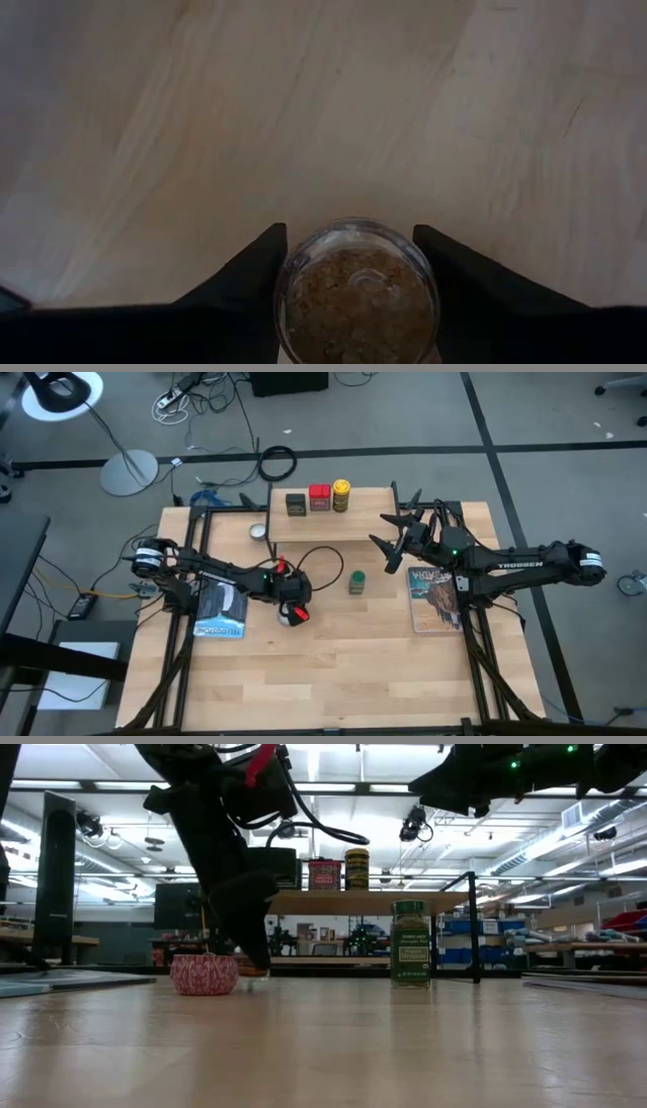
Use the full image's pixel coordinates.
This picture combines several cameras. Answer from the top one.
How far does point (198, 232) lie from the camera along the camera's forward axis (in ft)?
0.47

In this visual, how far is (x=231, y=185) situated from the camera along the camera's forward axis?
0.468ft

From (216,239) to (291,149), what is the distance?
0.05 metres

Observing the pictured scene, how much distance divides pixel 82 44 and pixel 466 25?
7.15 inches

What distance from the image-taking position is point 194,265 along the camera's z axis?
0.14m

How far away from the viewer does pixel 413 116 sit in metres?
0.14

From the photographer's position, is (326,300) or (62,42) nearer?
(326,300)

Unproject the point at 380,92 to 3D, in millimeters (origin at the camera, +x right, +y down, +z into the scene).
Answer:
(23, -40, 139)

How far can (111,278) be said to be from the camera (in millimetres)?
145

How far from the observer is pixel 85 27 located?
0.529ft

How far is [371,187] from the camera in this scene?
0.14 meters

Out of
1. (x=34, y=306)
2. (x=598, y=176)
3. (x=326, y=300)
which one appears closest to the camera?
(x=326, y=300)

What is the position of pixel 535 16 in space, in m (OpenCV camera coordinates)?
(0.087, -0.070, 0.134)

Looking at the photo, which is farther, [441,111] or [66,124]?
[66,124]

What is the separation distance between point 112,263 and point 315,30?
13.9cm

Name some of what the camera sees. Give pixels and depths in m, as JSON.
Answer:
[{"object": "small brownish jar", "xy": [355, 297], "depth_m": 0.072}]

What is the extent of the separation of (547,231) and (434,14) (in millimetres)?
100

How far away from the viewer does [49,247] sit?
150 mm
